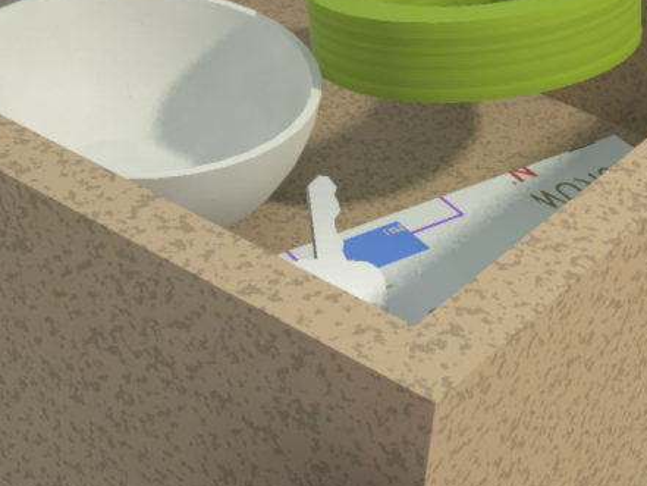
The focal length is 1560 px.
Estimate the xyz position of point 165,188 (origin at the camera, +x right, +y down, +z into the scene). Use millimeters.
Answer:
(-43, -15, 428)

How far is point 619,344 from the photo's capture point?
1.035 feet

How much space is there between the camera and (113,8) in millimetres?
515

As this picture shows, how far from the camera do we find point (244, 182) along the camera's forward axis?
0.441 m

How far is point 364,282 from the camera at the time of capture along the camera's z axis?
38.6 cm

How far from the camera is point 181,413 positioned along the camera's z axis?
29.4cm

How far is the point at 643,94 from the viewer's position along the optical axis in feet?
1.782

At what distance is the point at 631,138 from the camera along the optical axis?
21.61 inches

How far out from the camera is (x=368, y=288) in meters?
0.386

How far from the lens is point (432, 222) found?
1.405 ft
